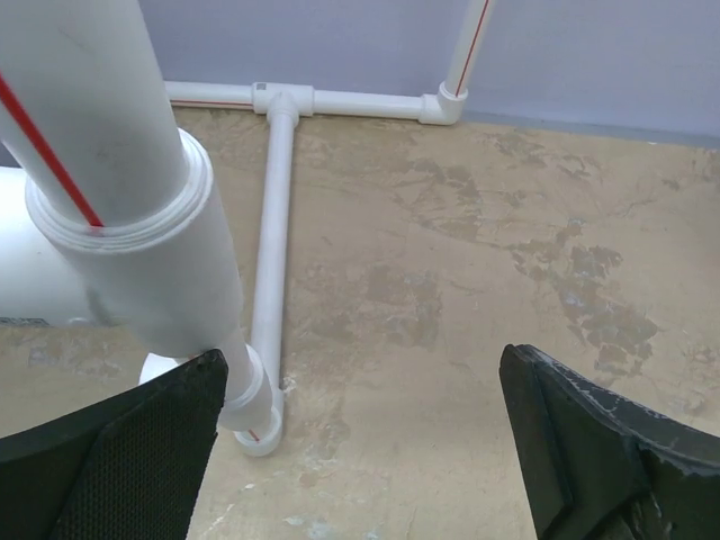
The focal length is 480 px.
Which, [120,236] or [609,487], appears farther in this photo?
[120,236]

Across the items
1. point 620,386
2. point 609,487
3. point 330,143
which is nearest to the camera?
point 609,487

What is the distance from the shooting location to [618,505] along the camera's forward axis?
7.2 cm

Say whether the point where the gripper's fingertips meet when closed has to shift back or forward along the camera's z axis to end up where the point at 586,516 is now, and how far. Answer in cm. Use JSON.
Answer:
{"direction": "back", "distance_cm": 6.4}

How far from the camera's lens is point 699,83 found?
57.1cm

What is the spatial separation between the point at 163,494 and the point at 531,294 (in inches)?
16.86

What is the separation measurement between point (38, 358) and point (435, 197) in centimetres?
39.1

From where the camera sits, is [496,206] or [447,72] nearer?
[496,206]

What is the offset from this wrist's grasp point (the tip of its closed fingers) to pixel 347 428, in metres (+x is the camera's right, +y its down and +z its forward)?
(-0.014, 0.104, 0.248)

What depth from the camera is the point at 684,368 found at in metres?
0.45

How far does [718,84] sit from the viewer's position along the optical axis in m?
0.57

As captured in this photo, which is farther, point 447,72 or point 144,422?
point 447,72

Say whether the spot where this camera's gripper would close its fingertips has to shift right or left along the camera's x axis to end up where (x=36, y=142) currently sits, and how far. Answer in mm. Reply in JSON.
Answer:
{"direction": "left", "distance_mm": 74}

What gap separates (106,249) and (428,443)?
0.32 meters

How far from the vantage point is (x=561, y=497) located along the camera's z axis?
96 mm

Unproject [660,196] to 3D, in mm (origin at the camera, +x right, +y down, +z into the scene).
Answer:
(365, -89, 556)

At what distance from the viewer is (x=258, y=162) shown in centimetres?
52.6

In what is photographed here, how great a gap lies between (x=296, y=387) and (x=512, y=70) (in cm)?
44.6

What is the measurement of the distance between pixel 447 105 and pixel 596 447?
519mm

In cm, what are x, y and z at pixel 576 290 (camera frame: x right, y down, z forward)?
(22.3, 2.1, 48.0)

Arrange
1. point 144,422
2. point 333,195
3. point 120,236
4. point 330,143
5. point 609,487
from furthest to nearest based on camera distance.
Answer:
point 330,143
point 333,195
point 120,236
point 144,422
point 609,487

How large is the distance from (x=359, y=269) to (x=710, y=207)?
0.44 metres

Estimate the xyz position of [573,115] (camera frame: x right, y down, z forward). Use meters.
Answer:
(0.284, -0.206, 0.622)

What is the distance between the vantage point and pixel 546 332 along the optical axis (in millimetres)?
454

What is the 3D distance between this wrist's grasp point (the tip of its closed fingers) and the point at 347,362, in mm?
282

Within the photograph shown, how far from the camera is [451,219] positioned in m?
0.51

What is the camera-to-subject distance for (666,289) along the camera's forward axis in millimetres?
490
